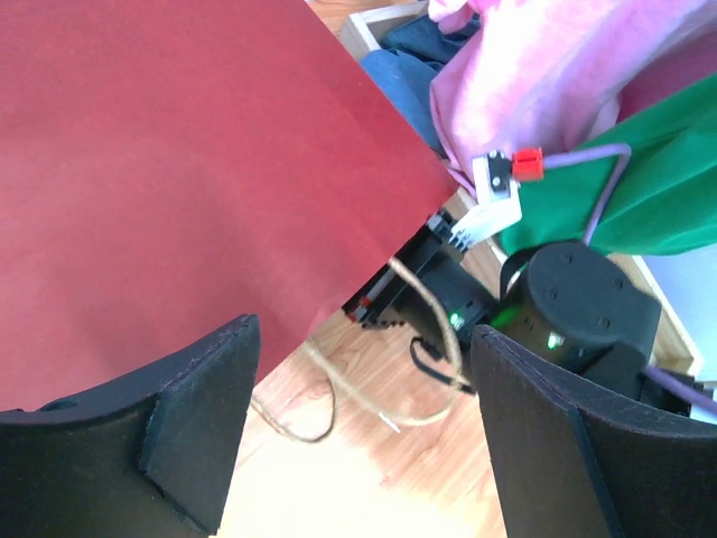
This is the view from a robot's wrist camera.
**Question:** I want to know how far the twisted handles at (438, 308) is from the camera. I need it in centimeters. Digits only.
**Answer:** 28.0

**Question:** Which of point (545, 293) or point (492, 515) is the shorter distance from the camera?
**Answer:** point (545, 293)

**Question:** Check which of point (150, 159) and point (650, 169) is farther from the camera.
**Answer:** point (650, 169)

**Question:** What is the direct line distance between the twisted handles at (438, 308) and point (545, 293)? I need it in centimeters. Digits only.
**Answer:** 8.3

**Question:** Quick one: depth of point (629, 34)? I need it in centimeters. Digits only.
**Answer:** 33.2

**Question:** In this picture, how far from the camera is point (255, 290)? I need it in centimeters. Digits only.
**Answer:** 23.7

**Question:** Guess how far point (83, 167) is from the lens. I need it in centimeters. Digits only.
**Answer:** 21.4

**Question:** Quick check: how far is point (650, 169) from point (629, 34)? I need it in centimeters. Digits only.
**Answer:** 10.9

